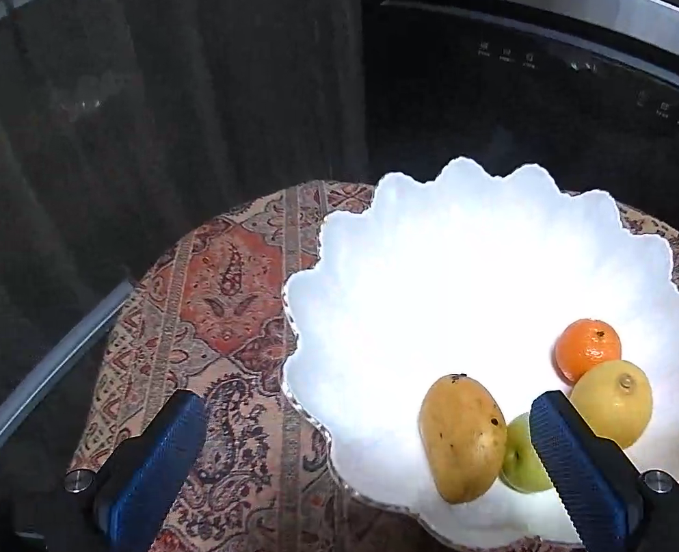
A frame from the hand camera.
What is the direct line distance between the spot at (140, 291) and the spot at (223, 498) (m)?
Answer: Around 0.205 meters.
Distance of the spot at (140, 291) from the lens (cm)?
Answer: Somewhere near 35.3 centimeters.
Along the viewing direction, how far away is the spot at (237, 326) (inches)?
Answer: Approximately 12.6 inches.
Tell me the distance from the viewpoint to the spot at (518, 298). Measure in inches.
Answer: Estimated at 12.1 inches.
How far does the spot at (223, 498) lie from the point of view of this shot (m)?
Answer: The camera is 0.230 meters from the spot at (223, 498).
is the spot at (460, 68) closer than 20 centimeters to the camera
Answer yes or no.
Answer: No.
